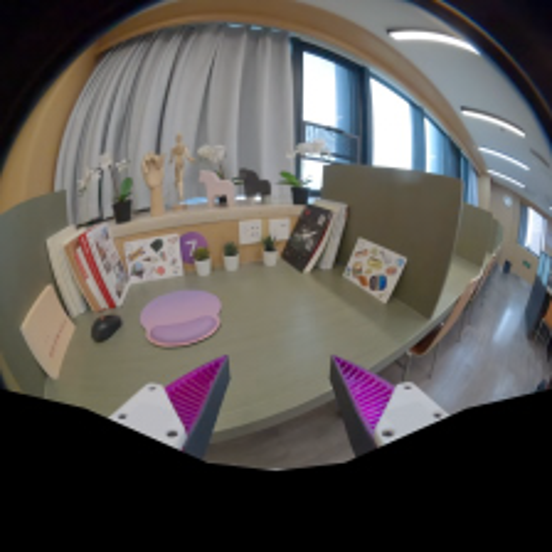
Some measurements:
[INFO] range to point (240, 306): 57.3 cm
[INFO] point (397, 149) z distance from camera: 167.1 cm
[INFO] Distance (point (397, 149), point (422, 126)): 66.5 cm
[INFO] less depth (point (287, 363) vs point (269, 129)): point (287, 363)
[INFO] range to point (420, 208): 48.1 cm
